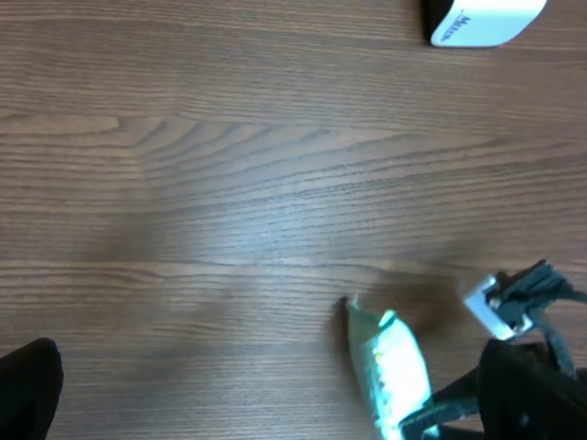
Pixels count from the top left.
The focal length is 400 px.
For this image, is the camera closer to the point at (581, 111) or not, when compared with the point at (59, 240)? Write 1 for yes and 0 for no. 0
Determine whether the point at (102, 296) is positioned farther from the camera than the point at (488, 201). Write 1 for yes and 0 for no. 0
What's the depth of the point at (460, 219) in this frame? Around 39 cm.
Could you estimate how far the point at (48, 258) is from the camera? Around 30 cm.
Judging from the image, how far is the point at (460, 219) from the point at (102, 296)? Around 33 cm.
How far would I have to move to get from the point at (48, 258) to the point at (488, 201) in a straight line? Around 40 cm.
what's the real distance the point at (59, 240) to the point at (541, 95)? Around 48 cm.
